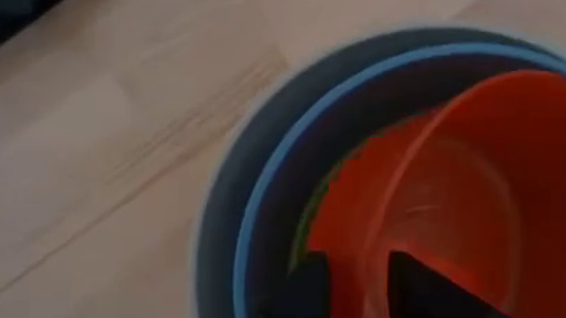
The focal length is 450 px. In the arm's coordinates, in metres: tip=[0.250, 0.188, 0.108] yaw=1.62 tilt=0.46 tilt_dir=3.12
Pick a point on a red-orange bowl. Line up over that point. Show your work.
Red-orange bowl: pixel (498, 217)
Where the gripper would land: (335, 254)
Gap right in the picture ≈ 0.055 m
Gap up in the picture ≈ 0.014 m
Picture right, in the arm's axes = (cos(yaw), sin(yaw)) = (cos(1.62), sin(1.62)) = (-0.049, 0.999)
Picture up, in the arm's axes = (-sin(yaw), cos(yaw)) = (-0.999, -0.049)
Move = gap right · picture right + gap up · picture up = 0.055 · (-0.049, 0.999) + 0.014 · (-0.999, -0.049) = (-0.017, 0.054) m
New position = tip + move = (0.250, 0.188) + (-0.017, 0.054) = (0.233, 0.242) m
Length of the move = √((-0.017)² + 0.054²) = 0.057 m
Lined up before the move (within 0.02 m)? 0.057 ≥ 0.02, so no
